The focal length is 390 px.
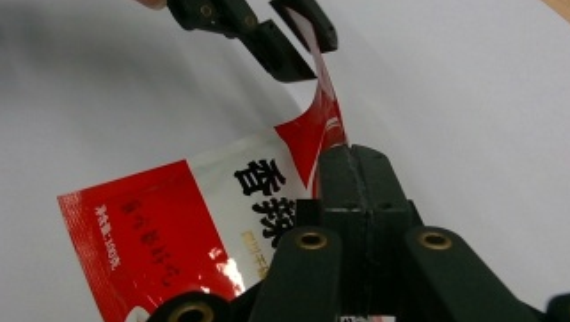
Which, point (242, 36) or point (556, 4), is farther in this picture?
point (556, 4)

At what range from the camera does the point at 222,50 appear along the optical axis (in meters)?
0.289

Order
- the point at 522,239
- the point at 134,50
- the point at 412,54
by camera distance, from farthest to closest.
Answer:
the point at 412,54 → the point at 134,50 → the point at 522,239

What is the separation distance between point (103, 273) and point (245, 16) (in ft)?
0.461

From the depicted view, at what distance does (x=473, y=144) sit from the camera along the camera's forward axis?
10.26 inches

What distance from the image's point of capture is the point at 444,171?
0.247 m

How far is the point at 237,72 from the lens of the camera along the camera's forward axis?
0.279m

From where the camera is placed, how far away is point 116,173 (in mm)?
228

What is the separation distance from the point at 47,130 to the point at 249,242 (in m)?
0.143

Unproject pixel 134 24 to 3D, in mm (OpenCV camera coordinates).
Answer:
(-112, -103, 296)

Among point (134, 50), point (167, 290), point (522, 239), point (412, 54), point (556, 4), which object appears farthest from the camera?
point (556, 4)

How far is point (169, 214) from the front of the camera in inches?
8.14

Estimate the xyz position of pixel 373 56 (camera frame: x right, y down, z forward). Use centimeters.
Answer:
(7.1, -8.3, 30.0)

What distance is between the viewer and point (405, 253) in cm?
7.0

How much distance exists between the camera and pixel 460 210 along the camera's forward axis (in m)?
0.232

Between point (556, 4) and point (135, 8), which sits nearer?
point (135, 8)

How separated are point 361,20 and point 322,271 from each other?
29.8cm

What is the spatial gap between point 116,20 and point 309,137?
0.589 ft

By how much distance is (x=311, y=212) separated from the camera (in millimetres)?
91

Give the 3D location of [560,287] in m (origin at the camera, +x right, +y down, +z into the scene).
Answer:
(0.159, 0.073, 0.211)

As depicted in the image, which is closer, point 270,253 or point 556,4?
point 270,253

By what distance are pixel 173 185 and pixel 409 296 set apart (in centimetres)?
17.1

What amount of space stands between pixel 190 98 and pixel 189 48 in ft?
0.157
